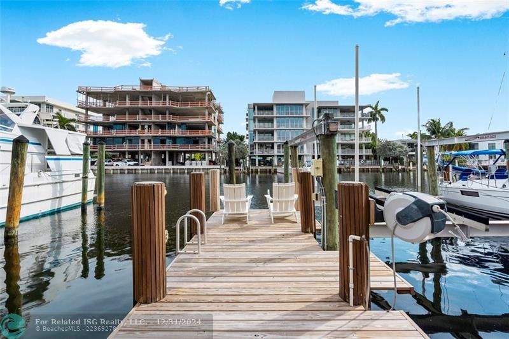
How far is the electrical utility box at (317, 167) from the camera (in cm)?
450.0
